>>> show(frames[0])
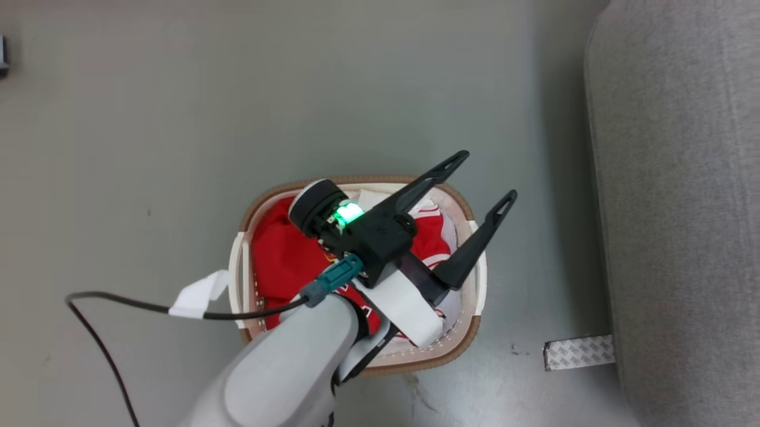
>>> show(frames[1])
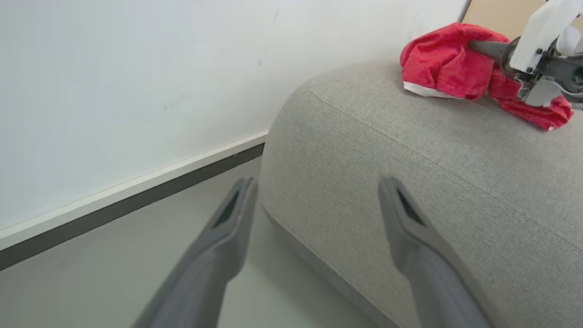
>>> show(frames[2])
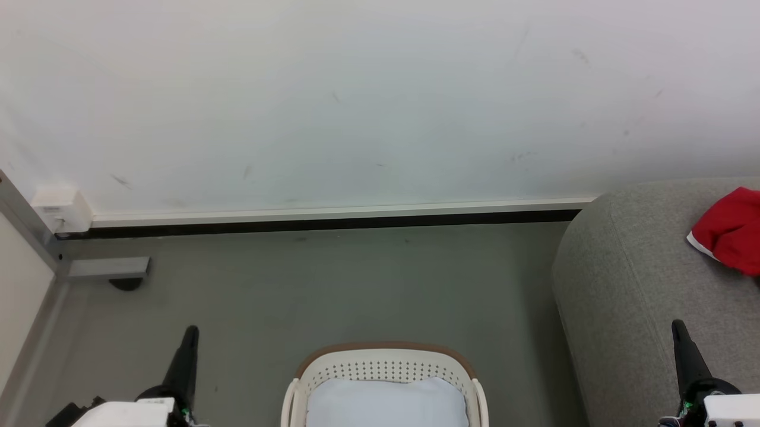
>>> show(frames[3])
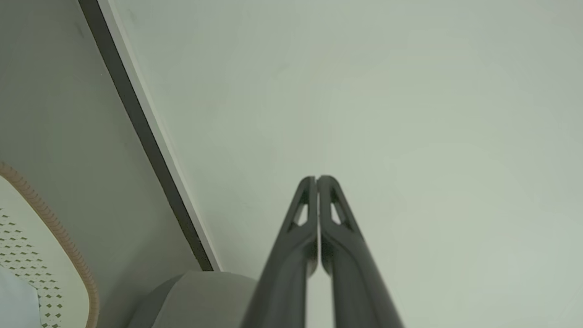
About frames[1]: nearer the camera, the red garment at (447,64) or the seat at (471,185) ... the seat
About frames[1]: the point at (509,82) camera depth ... 0.361 m
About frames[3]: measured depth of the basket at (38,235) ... 0.385 m
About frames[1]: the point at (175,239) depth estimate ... 0.574 m
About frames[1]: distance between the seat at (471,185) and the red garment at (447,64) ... 0.163 m
